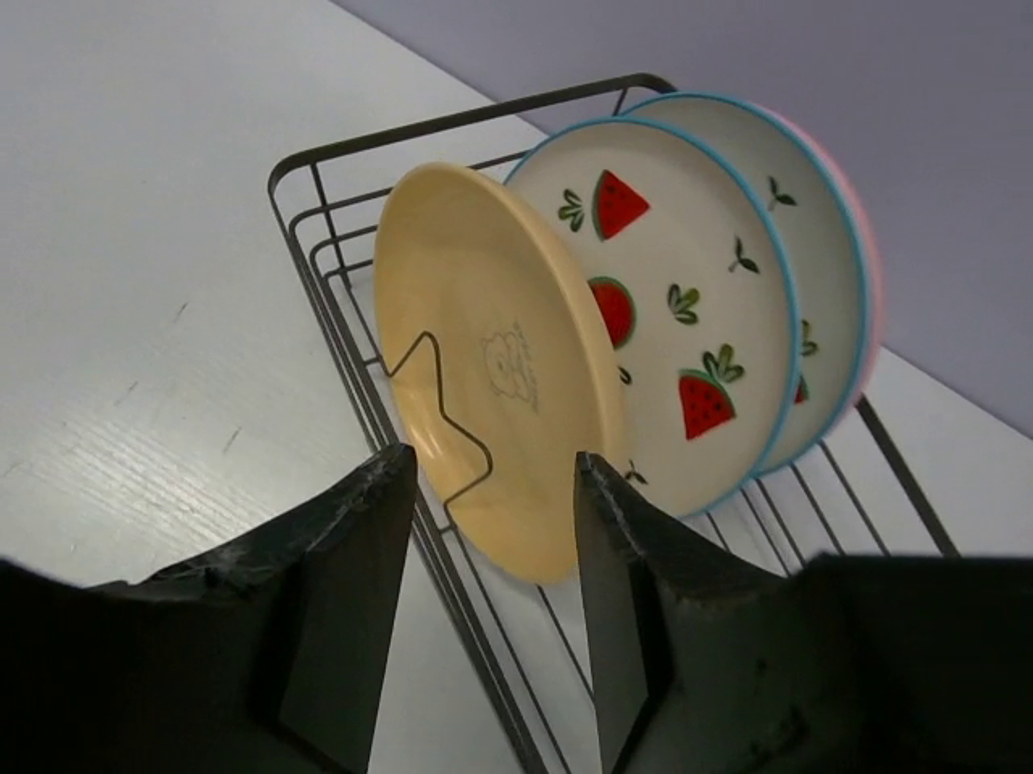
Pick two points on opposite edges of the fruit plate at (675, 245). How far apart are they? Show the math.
Real span ≈ 17.4 cm
Edge pixels: (605, 119), (750, 473)
Span in the image = √((750 - 605)² + (473 - 119)²) = 383 px
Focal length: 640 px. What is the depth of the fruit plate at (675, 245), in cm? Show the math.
Depth = focal length × real span / span in the image = 640 × 17.4 / 383 = 29.1 cm
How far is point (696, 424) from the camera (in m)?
0.30
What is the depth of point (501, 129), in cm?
48.4
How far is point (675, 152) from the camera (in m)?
0.28
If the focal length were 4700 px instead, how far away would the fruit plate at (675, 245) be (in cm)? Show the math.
Depth = focal length × real span / span in the image = 4700 × 17.4 / 383 = 213.5 cm
